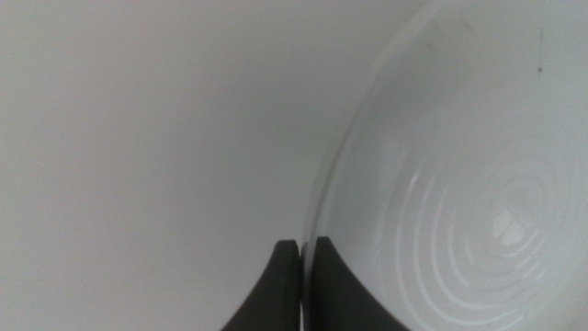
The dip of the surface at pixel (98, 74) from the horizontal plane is 0°.
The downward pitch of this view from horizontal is 78°.
